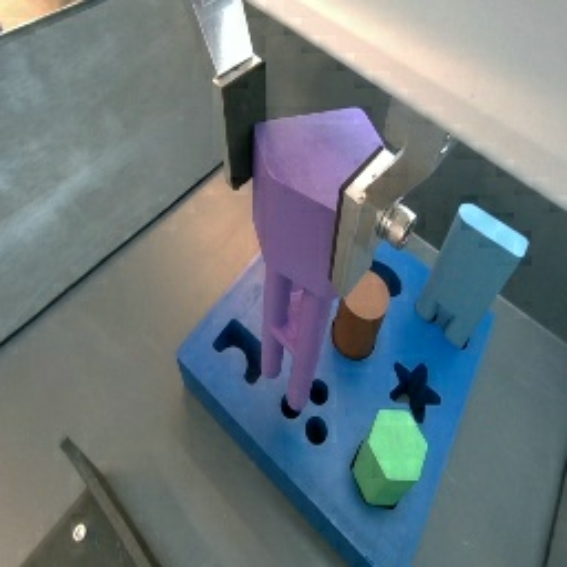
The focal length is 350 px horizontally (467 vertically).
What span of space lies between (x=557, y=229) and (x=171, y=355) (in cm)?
42.9

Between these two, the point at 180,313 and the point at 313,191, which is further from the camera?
the point at 180,313

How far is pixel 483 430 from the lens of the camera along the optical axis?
1.138ft

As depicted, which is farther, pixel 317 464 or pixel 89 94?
pixel 89 94

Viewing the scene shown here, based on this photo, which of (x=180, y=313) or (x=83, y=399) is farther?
(x=180, y=313)

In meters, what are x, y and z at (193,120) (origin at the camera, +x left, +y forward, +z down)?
(0.121, 0.500, -0.177)

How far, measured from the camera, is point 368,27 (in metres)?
0.08

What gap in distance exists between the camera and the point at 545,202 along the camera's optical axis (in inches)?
14.52

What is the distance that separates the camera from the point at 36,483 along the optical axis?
30.8 centimetres

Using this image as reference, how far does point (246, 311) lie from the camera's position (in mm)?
343

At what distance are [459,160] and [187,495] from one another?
15.93 inches

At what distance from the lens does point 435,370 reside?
12.62 inches

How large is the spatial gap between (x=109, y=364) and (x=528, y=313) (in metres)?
0.49

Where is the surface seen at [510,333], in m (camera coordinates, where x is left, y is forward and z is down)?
(-0.275, 0.403, 0.044)

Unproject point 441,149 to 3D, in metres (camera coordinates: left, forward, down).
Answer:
(-0.042, 0.088, -0.026)

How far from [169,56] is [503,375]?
0.52m

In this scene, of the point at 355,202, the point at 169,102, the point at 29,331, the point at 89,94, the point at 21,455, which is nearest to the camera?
the point at 355,202

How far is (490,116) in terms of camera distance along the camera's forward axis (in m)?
0.06

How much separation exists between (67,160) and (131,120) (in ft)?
0.29

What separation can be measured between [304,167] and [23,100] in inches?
15.95

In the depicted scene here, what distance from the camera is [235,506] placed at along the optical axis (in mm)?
306

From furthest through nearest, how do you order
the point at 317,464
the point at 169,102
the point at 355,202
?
the point at 169,102 → the point at 317,464 → the point at 355,202

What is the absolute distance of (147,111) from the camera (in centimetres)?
46.2
